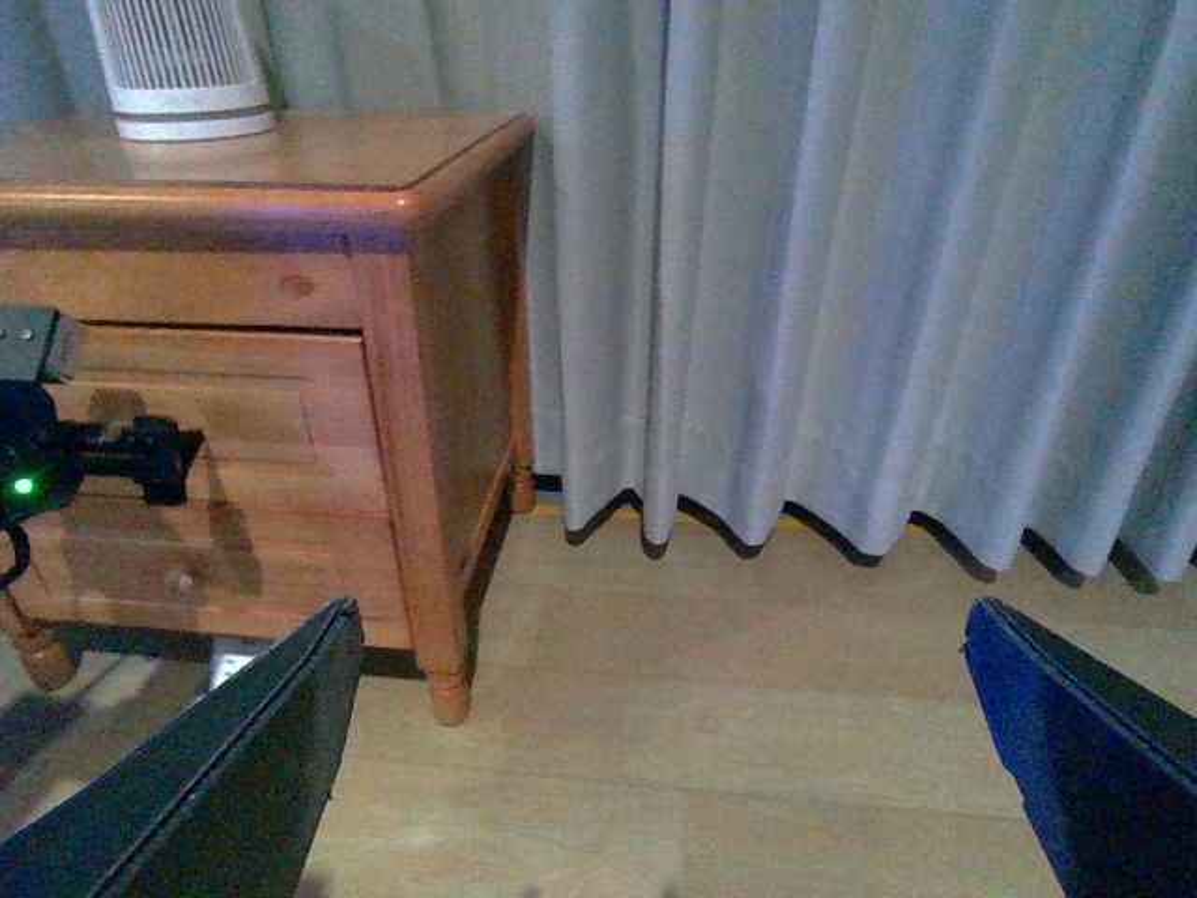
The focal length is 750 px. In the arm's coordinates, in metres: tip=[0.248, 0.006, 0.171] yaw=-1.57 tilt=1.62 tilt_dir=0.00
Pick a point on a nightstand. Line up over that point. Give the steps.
Nightstand: at (376, 197)
Spot straight below the gripper: below the image
Gap right in the image: about -0.140 m
Gap up in the image: about 0.374 m
Image right, in the arm's axes = (cos(yaw), sin(yaw)) = (cos(-1.57), sin(-1.57)) = (0.001, -1.000)
Image up, in the arm's axes = (-sin(yaw), cos(yaw)) = (1.000, 0.001)
Move = gap right * image right + gap up * image up = -0.140 * (0.001, -1.000) + 0.374 * (1.000, 0.001) = (0.374, 0.140) m
Goal = tip + move = (0.248, 0.006) + (0.374, 0.140) = (0.622, 0.146) m
Length of the move = sqrt(0.374^2 + 0.140^2) = 0.399 m
Lined up before the move (within 0.02 m)? 0.399 >= 0.02, so no
